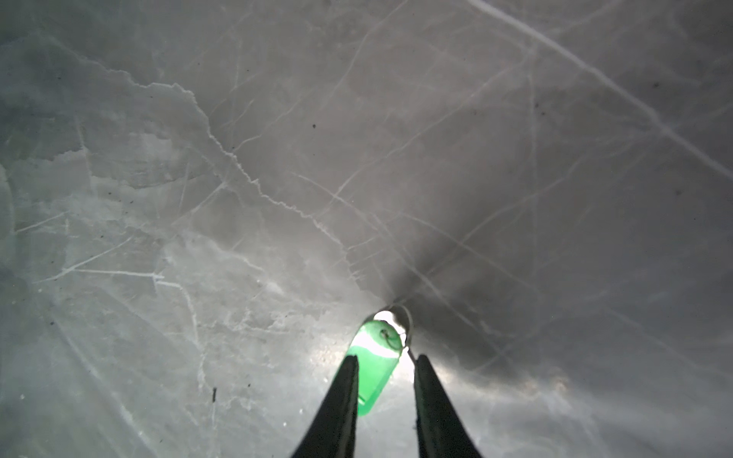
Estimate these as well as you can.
Report fingertip-to-key at pixel (374,365) range. No need to be exact. Reply in plain English.
Answer: The key at pixel (374,365) lies roughly 0.02 meters from the fingertips.
